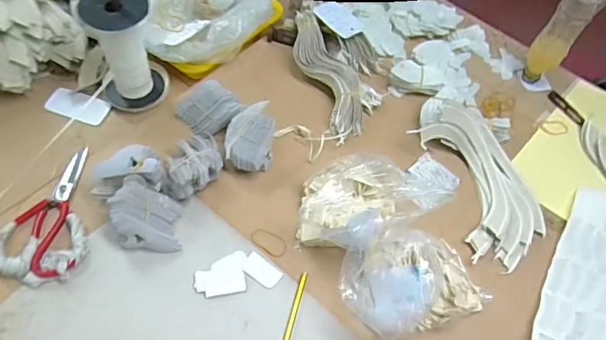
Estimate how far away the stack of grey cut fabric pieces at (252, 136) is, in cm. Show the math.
Edge pixels: (255, 103), (255, 172)
Physical span ≈ 10.4 cm
Span in the image = 172 − 103 = 69 px
Focal length ≈ 490 px
Distance from the camera = focal length × physical span / span in the image = 490 × 10.4 / 69 = 73.9 cm
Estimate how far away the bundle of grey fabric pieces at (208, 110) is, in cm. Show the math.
Edge pixels: (230, 91), (193, 132)
Physical span ≈ 8.8 cm
Span in the image = √((230 − 193)² + (132 − 91)²) = 55 px
Distance from the camera = focal length × physical span / span in the image = 490 × 8.8 / 55 = 78.4 cm
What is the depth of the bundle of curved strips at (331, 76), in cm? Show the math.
Edge pixels: (303, 9), (359, 134)
Physical span ≈ 23.2 cm
Span in the image = √((359 − 303)² + (134 − 9)²) = 137 px
Distance from the camera = focal length × physical span / span in the image = 490 × 23.2 / 137 = 83.0 cm
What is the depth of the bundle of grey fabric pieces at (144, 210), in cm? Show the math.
Edge pixels: (137, 176), (137, 249)
Physical span ≈ 9.9 cm
Span in the image = 249 − 176 = 73 px
Distance from the camera = focal length × physical span / span in the image = 490 × 9.9 / 73 = 66.5 cm
